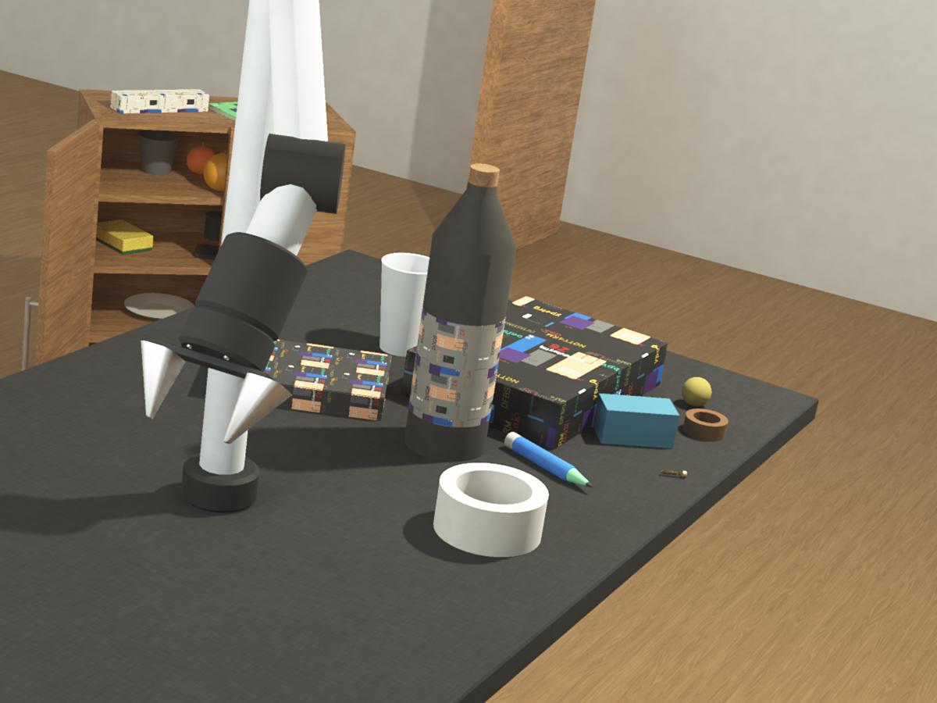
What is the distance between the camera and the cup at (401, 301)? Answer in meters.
2.13
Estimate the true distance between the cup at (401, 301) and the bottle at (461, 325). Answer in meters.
0.30
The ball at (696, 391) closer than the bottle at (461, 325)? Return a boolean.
false
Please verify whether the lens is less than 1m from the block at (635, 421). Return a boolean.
false
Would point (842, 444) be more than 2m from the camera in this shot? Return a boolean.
true
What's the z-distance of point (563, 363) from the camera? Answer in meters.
2.06
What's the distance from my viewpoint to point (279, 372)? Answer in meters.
1.99
